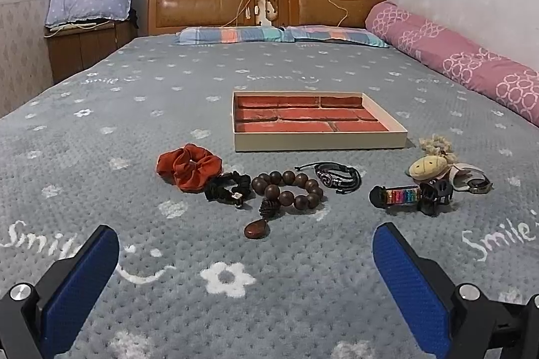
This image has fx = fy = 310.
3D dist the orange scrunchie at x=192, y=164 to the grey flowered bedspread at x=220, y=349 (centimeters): 27.6
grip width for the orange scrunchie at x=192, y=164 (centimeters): 7.0
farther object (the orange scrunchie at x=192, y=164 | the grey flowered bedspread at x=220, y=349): orange scrunchie
